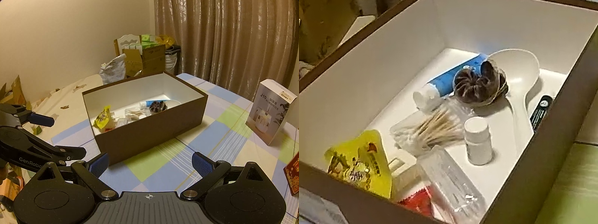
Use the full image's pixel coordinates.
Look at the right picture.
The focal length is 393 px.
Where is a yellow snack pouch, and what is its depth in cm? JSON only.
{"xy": [358, 167], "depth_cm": 36.1}
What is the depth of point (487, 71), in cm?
46.2
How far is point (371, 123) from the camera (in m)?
0.485
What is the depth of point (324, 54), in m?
1.202
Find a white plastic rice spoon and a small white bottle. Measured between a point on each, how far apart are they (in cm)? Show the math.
White plastic rice spoon: pixel (517, 77), depth ~ 50.2 cm
Small white bottle: pixel (478, 140), depth ~ 40.2 cm
Offset in the image plane ~ 10.2 cm
Depth offset = 50.2 - 40.2 = 10.0 cm
Distance = sqrt(offset in the image plane**2 + depth offset**2) = sqrt(10.2**2 + 10.0**2) = 14.3 cm
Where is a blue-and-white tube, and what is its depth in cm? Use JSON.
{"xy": [437, 85], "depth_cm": 48.7}
